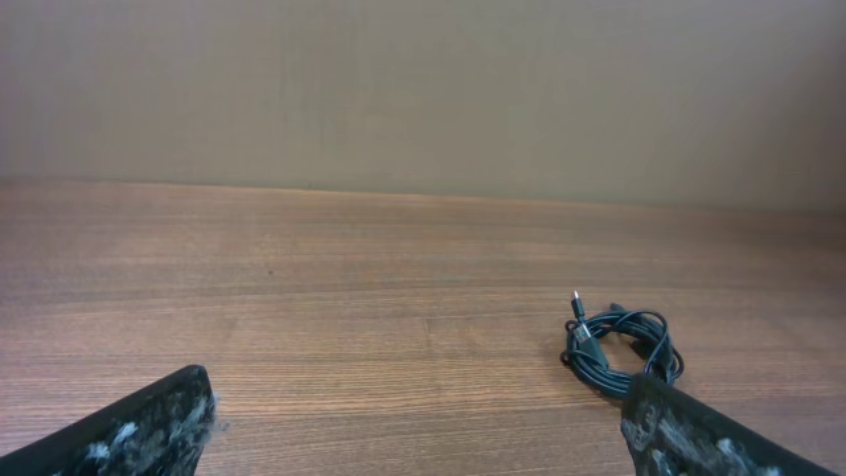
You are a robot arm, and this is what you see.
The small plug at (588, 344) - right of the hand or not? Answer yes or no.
yes
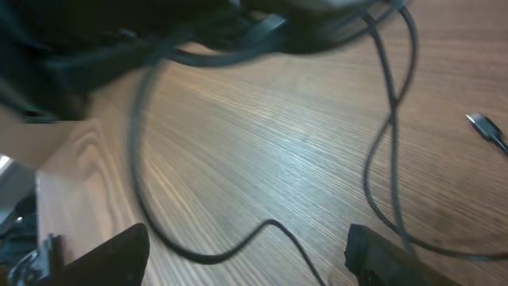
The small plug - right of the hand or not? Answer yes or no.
yes
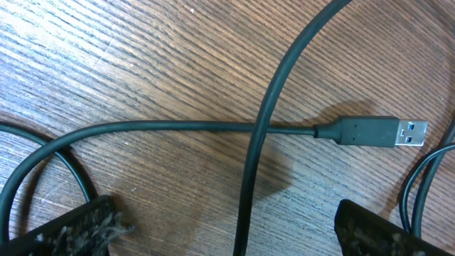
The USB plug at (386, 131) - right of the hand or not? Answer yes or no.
yes
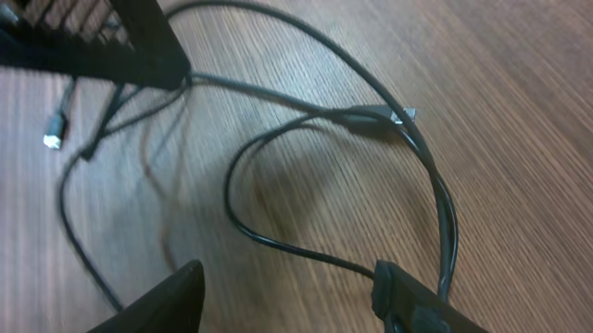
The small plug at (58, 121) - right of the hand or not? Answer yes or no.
no
